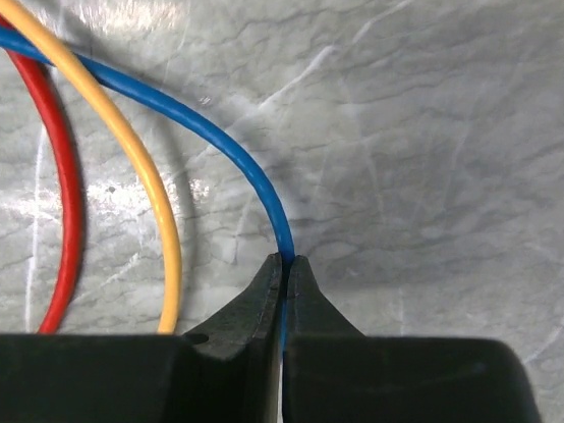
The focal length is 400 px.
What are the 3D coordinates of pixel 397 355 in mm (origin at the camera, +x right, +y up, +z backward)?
(10, -12, -32)

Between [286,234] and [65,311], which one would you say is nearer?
[286,234]

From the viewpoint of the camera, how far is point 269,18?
13.0cm

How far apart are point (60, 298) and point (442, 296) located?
0.158 meters

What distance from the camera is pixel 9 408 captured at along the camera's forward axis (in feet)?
0.104

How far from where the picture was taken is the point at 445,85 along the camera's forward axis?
0.139m

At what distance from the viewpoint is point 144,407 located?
31 mm

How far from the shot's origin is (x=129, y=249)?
160 millimetres

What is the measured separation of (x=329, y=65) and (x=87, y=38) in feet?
0.261

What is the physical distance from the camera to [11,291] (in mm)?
166

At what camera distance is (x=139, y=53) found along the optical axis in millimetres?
134

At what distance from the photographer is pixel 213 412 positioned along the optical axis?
0.152ft

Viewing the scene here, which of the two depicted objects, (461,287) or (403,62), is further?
(461,287)

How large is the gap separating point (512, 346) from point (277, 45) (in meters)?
0.169

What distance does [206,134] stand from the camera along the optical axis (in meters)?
0.130

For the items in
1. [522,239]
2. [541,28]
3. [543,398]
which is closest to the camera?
[541,28]

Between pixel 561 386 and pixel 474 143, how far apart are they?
14.0 cm

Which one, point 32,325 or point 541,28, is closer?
point 541,28

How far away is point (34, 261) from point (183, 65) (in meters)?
0.097

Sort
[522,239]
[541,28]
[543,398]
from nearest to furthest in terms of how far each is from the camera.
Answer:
[541,28] → [522,239] → [543,398]

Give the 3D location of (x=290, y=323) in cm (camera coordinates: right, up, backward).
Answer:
(0.2, -2.4, -8.6)

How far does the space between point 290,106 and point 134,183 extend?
2.51 inches

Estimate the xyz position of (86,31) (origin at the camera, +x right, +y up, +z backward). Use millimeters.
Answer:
(-63, 58, -131)
